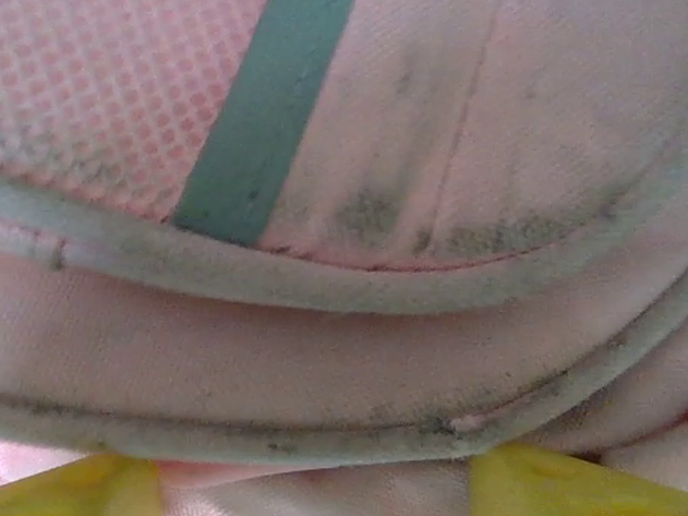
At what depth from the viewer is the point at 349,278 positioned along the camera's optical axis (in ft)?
0.23

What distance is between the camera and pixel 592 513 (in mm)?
71

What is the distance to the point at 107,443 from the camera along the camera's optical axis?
7.2 centimetres

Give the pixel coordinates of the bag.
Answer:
(496, 72)

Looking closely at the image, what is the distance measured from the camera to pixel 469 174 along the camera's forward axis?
0.242 ft

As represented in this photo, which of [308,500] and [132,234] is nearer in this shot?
[132,234]

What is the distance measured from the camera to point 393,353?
0.08 metres

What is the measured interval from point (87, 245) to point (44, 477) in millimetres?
35

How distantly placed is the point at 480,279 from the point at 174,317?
3.9 cm

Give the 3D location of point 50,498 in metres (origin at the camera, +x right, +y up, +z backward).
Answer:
(-0.036, -0.030, -0.071)

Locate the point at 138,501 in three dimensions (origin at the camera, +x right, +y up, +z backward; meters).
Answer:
(-0.029, -0.034, -0.081)

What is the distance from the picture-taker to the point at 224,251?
6.8 cm

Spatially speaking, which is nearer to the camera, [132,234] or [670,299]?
[132,234]

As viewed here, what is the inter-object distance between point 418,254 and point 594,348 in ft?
0.10

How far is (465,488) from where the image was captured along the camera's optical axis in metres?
0.10

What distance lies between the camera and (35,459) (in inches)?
3.22
